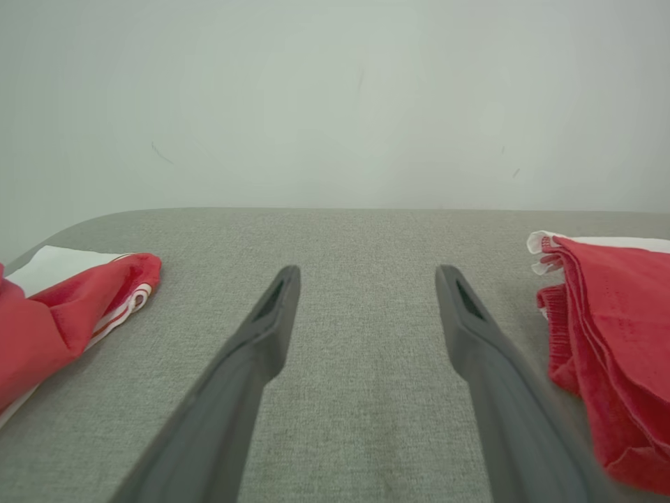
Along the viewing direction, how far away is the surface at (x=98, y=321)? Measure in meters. 0.217 meters
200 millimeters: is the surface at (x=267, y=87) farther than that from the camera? Yes
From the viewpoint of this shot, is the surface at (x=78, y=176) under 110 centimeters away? Yes
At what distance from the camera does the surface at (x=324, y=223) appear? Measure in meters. 0.352 meters
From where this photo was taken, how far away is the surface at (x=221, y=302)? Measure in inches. 9.6 inches
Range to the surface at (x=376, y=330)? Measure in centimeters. 21.4 centimeters
